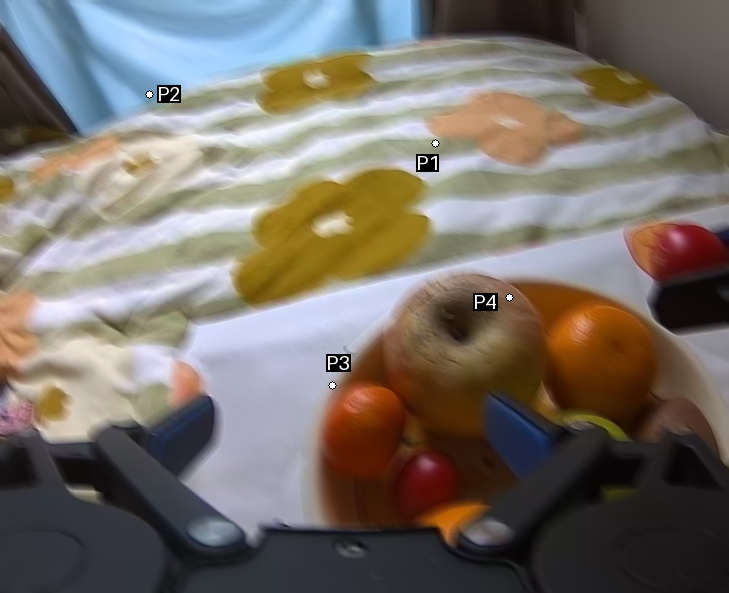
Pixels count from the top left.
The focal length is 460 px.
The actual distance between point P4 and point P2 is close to 145 centimeters.
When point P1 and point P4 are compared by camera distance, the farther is point P1.
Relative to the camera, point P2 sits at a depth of 125 centimeters.
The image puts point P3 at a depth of 20 centimeters.
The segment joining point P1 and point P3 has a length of 63 centimeters.
